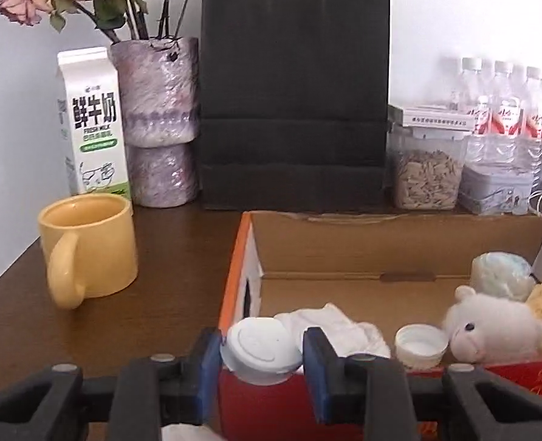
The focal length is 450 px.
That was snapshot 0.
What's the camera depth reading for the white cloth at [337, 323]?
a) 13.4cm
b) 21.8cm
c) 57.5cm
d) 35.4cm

d

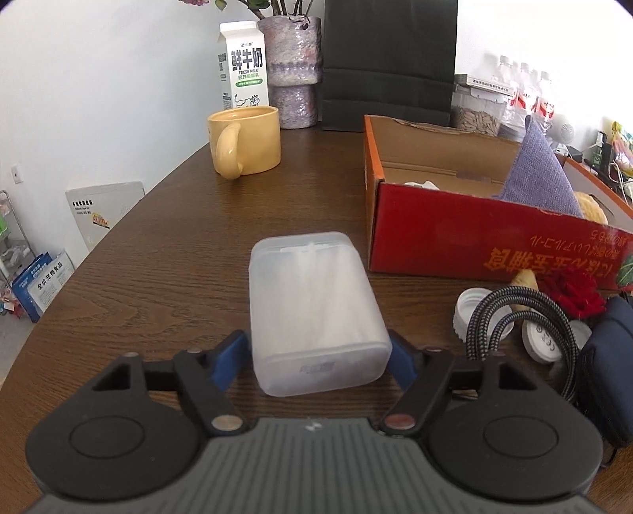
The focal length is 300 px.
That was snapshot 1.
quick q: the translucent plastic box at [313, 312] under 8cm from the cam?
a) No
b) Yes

a

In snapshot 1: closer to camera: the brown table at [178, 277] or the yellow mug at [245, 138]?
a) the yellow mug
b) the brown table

b

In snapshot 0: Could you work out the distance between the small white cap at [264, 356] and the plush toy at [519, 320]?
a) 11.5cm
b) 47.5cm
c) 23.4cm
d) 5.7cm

c

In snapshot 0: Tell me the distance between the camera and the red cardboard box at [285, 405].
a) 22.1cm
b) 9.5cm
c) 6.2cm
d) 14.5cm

a

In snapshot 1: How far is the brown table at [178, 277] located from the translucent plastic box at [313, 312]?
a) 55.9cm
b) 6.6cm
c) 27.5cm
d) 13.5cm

d

